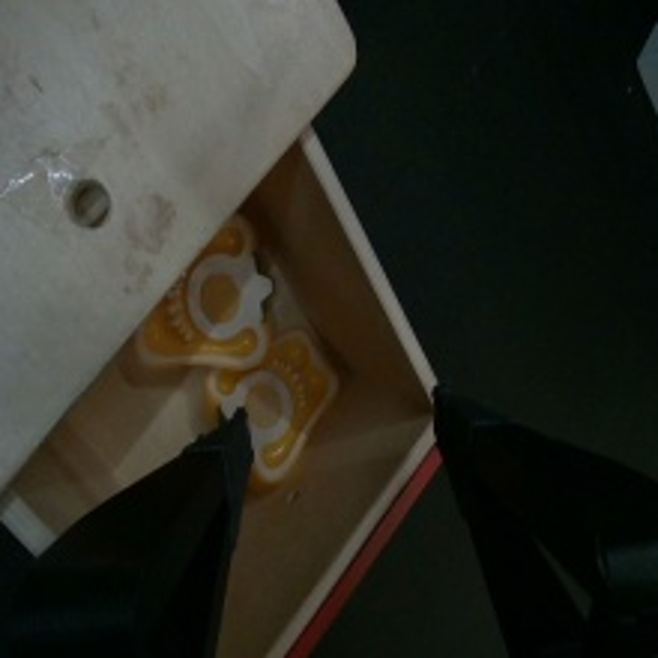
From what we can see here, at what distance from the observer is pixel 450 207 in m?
0.287

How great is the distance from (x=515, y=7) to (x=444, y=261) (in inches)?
5.09

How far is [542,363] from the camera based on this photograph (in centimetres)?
31.7

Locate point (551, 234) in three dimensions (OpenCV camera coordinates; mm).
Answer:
(152, -48, 320)

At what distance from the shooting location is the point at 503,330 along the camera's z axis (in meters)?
0.305

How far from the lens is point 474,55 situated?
0.941ft

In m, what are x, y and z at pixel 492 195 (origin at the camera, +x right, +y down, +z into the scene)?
(0.103, -0.063, 0.298)

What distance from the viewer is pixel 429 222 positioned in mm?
282

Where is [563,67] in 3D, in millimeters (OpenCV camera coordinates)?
(155, -130, 310)

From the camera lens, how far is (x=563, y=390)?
0.326 metres

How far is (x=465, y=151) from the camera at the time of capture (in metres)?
0.289

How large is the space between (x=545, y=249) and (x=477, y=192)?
6.5 cm

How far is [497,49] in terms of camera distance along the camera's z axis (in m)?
0.293

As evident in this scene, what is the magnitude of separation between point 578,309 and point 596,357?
0.033 meters

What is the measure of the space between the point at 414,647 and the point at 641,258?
0.898 ft

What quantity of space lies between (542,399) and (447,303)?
0.093 m

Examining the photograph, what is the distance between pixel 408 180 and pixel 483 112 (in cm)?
6.3

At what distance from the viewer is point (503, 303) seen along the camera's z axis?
304 millimetres
